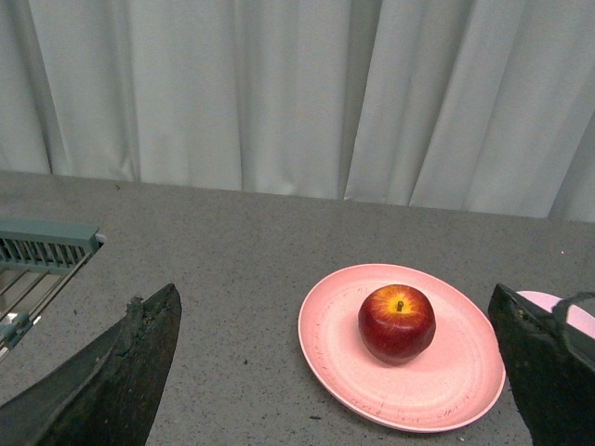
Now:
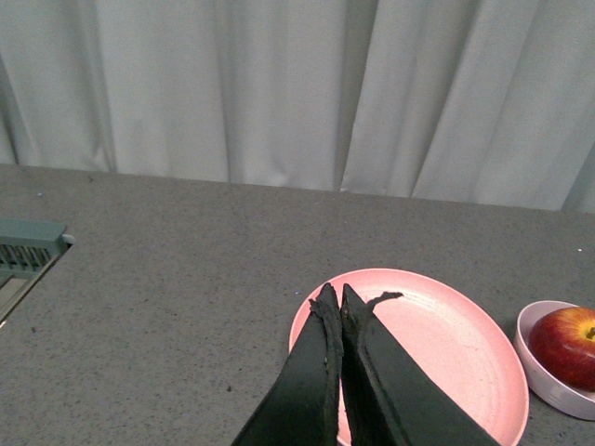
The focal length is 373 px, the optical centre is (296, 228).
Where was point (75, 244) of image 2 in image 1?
[107, 243]
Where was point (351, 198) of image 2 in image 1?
[354, 205]
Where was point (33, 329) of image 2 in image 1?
[75, 311]
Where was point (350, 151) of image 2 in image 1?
[352, 163]
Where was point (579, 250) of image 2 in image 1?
[562, 252]
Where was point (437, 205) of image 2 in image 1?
[432, 212]
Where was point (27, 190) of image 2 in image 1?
[61, 196]
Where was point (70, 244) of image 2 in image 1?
[101, 243]
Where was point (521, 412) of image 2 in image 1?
[497, 384]
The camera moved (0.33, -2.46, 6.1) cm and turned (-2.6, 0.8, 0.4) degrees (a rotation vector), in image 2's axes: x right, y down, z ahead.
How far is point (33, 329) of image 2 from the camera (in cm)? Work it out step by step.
Same point in image 1: (75, 311)
Lens distortion: small
Without the rotation = (75, 311) rotated by (2.6, -0.8, -0.4) degrees = (70, 296)
Disparity in x = 70 - 33 = 37 px
Pixels from centre = 70 - 296 = -226 px
Depth = (focal length * move right - pixels from centre * move ahead) / disparity = (373 * 0.33 - (-226) * 6.1) / 37 = (123.09 - (-1378.6)) / 37 = 1501.69 / 37 = 40.6 cm
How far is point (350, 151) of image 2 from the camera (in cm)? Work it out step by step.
Same point in image 1: (352, 163)
Lens distortion: small
Without the rotation = (352, 163) rotated by (2.6, -0.8, -0.4) degrees = (347, 145)
Disparity in y = 145 - 151 = -6 px, too small to triangulate
Estimated depth ≈ 61.1 cm
